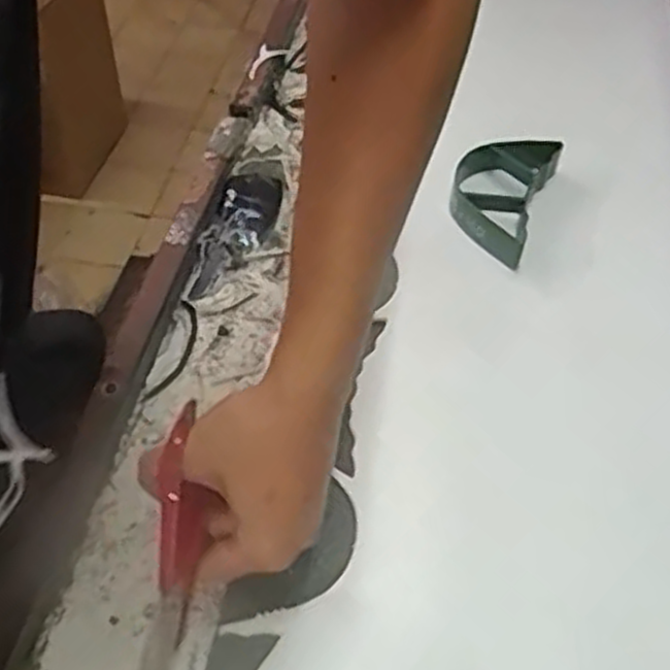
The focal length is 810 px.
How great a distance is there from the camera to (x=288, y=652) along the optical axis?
45.7cm

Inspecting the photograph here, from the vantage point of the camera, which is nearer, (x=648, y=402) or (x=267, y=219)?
(x=648, y=402)

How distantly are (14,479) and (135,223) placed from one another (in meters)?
1.99

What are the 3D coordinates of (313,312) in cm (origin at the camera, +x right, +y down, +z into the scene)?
(-1.0, -1.1, 38.8)

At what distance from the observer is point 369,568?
49.7cm

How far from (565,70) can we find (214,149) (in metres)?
0.43

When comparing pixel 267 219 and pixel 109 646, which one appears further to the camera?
pixel 267 219

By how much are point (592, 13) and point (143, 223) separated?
5.088ft

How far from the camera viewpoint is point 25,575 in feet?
1.67

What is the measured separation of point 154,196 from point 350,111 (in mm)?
2085

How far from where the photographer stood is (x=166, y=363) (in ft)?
2.05

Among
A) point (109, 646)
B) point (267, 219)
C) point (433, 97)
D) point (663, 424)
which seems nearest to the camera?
point (433, 97)

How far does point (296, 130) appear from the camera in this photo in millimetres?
828

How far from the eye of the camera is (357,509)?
518mm

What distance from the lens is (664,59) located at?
3.008 feet

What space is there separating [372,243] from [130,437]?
0.28 m

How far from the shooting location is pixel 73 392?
55.9 cm

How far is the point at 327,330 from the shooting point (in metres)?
0.39

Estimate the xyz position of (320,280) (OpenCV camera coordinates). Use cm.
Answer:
(-0.7, -2.6, 38.4)

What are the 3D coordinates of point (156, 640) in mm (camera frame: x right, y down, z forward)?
(-106, 181, 486)

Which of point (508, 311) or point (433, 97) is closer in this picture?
point (433, 97)

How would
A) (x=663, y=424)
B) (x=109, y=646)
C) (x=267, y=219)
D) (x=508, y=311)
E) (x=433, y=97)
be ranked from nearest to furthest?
(x=433, y=97) < (x=109, y=646) < (x=663, y=424) < (x=508, y=311) < (x=267, y=219)
